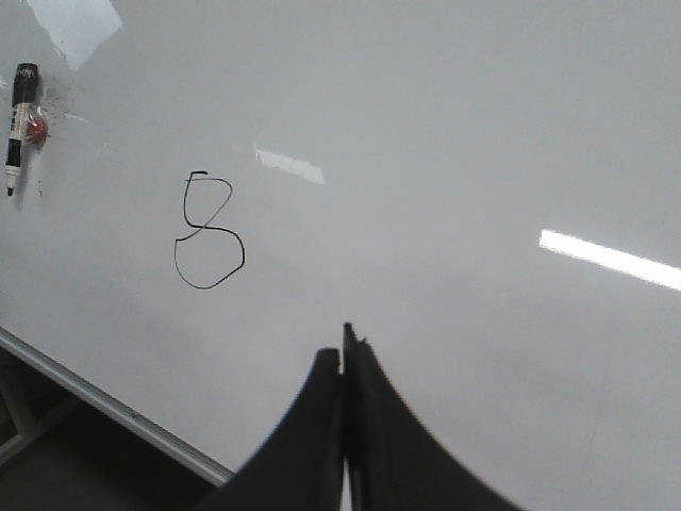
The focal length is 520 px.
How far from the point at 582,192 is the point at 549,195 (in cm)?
2.0

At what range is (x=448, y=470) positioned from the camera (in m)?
0.069

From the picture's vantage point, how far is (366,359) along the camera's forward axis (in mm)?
106

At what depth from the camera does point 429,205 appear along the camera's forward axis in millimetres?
392

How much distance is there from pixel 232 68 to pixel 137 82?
0.110 meters

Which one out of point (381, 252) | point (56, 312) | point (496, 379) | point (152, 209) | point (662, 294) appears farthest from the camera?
point (56, 312)

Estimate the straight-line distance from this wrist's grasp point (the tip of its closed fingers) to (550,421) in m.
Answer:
0.280

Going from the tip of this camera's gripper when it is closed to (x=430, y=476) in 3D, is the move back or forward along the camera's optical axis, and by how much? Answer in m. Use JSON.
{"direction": "back", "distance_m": 0.049}

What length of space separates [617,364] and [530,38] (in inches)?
8.88

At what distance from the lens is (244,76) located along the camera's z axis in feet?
1.533

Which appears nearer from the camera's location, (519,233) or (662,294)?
(662,294)

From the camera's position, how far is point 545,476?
345 millimetres

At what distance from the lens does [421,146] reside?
1.304ft

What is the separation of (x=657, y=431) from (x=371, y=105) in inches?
11.59

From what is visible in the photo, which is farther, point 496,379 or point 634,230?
point 496,379

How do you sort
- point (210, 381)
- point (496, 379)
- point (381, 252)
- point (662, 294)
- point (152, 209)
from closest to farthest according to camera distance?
point (662, 294)
point (496, 379)
point (381, 252)
point (210, 381)
point (152, 209)

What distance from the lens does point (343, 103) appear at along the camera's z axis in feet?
1.398

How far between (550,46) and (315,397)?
351mm

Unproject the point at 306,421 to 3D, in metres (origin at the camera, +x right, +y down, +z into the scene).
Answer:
(-0.005, 0.028, 0.083)

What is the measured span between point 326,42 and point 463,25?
0.368 feet

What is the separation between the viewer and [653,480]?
319 millimetres

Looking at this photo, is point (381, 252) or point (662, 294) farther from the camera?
point (381, 252)

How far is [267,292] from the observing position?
0.444m

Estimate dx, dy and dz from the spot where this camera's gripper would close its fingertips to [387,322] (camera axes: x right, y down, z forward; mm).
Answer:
(36, 28, 282)

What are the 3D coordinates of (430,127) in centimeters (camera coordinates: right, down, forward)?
(7.0, -8.7, 39.6)

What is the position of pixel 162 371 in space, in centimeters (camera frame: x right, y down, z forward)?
(-16.1, 11.7, 48.4)

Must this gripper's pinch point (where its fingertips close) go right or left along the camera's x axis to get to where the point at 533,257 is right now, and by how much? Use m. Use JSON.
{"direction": "right", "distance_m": 0.131}
